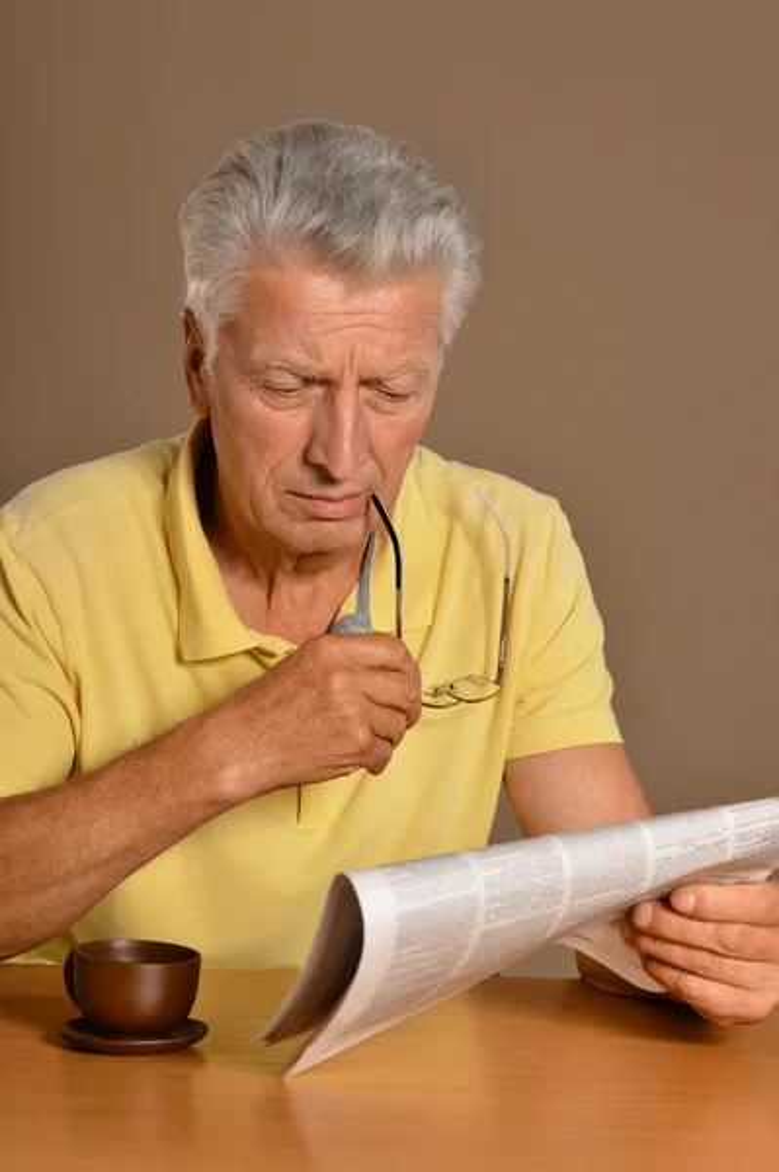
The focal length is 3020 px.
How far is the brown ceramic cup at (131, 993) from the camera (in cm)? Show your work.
Opposite edges: (64, 982), (199, 982)
Physical size ≈ 7.1 cm
Apparent size = 199 - 64 = 135 px
Distance from the camera = focal length * physical size / apparent size = 3020 * 7.1 / 135 = 158.8 cm
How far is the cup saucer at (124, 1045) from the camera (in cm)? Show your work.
Opposite edges: (59, 1033), (207, 1034)
Physical size ≈ 7.8 cm
Apparent size = sqrt((207 - 59)^2 + (1034 - 1033)^2) = 148 px
Distance from the camera = focal length * physical size / apparent size = 3020 * 7.8 / 148 = 159.2 cm
